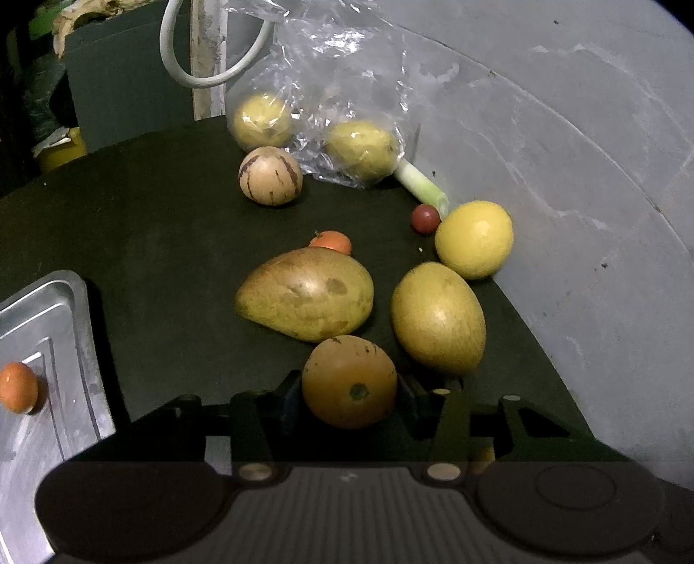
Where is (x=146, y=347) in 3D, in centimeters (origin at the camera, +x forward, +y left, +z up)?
(16.8, 12.5, -2.9)

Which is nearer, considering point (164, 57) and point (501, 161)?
point (501, 161)

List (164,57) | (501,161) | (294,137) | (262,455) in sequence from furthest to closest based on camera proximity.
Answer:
(164,57)
(294,137)
(501,161)
(262,455)

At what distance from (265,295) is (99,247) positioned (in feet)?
0.537

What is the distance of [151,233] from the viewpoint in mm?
212

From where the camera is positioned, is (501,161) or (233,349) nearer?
(233,349)

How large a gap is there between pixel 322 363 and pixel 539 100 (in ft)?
0.706

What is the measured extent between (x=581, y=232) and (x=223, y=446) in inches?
10.07

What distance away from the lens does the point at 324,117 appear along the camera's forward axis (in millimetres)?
246

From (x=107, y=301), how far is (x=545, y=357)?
1.086 feet

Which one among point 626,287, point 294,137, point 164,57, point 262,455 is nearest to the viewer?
point 262,455

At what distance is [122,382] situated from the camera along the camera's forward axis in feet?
0.500

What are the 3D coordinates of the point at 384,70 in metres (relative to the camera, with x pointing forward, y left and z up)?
(0.218, -0.029, 0.192)

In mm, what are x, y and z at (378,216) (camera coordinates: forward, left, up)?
(266, -24, 71)

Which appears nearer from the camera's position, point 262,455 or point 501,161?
point 262,455

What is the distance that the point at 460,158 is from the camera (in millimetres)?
242

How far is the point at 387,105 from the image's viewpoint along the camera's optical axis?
0.243 meters

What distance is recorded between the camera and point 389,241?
252 millimetres

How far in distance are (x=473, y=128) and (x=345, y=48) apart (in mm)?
119

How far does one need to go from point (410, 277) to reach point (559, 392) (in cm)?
15.9

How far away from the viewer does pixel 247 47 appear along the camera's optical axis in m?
0.434

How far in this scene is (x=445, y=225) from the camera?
0.221m

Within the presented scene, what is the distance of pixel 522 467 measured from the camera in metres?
0.055
